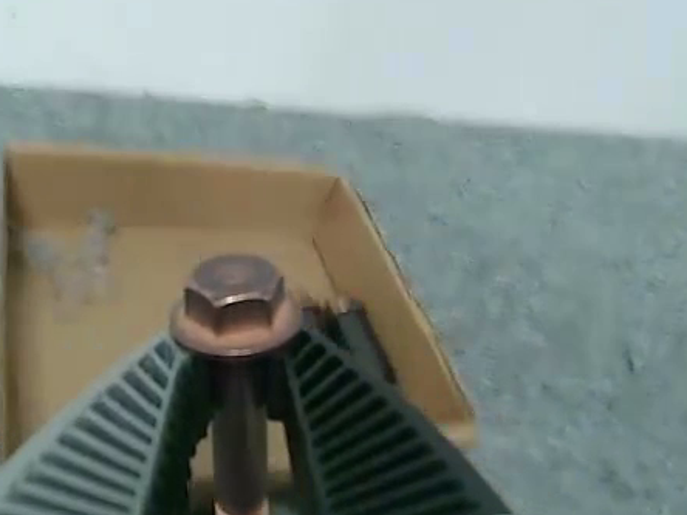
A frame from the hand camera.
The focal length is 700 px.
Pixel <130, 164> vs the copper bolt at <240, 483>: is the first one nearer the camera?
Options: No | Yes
No
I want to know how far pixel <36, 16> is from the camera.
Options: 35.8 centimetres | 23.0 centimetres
35.8 centimetres
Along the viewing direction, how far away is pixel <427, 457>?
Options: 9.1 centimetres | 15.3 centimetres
9.1 centimetres
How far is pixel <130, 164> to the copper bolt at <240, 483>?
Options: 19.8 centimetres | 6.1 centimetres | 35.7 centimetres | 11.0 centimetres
19.8 centimetres
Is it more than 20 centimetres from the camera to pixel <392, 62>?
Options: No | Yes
Yes
